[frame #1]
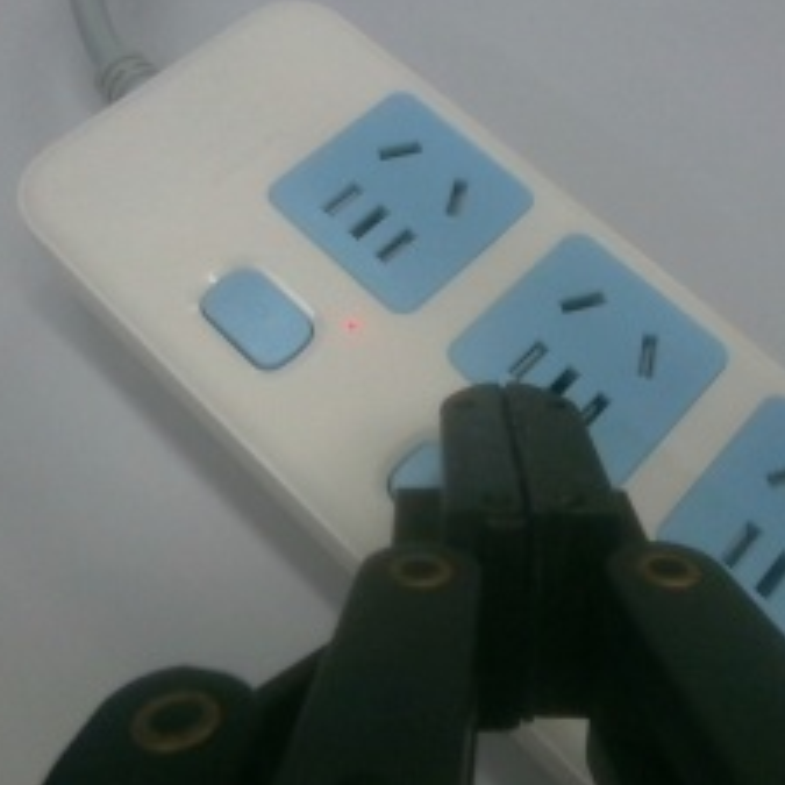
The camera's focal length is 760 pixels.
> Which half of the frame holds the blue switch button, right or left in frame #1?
left
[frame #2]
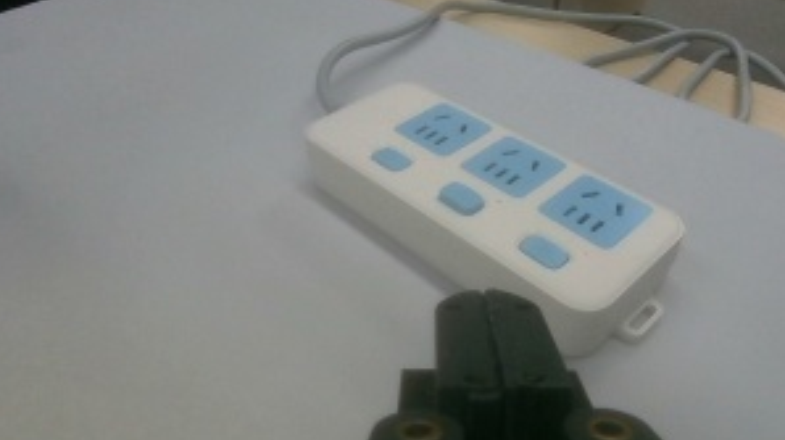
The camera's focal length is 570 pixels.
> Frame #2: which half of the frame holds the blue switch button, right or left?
right
